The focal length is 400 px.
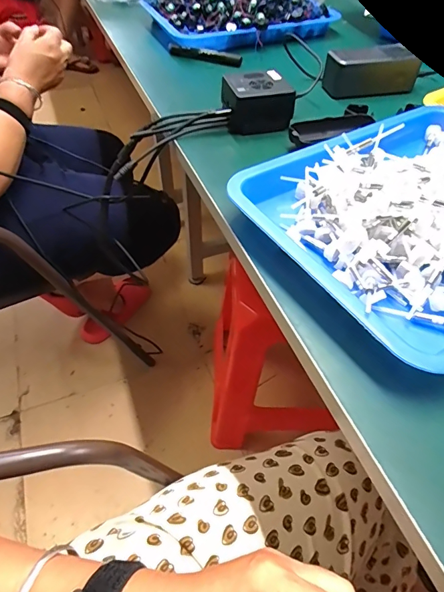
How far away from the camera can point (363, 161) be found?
0.408 meters

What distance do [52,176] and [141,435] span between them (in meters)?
0.642

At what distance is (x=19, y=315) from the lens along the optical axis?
1.223 metres

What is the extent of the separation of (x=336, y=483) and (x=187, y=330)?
2.666 feet

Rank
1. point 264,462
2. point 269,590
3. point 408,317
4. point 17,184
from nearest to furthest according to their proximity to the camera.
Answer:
1. point 269,590
2. point 408,317
3. point 264,462
4. point 17,184

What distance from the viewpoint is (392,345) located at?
268 millimetres

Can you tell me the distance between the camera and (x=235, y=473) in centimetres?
46.6

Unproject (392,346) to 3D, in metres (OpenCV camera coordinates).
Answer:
(0.114, 0.034, 0.268)

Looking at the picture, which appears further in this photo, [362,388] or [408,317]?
[408,317]

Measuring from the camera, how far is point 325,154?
0.415 meters

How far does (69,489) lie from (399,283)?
0.942m

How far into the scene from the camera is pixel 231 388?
811 mm

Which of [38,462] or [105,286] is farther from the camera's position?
[105,286]

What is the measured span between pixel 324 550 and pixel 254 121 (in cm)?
50.3

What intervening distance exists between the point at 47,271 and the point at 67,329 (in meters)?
0.587

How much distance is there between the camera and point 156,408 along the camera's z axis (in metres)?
1.062

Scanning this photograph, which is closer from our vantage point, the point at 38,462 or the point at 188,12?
the point at 38,462

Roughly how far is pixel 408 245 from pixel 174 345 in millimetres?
946

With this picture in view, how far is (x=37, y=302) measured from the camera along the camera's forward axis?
1201mm

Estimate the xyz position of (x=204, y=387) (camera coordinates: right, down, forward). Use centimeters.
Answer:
(-4.8, 25.1, 108.9)

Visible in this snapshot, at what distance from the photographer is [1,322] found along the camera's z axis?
4.022 feet

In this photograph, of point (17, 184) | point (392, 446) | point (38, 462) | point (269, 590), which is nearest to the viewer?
point (269, 590)

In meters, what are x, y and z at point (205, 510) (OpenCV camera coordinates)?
(-0.017, 0.227, 0.422)
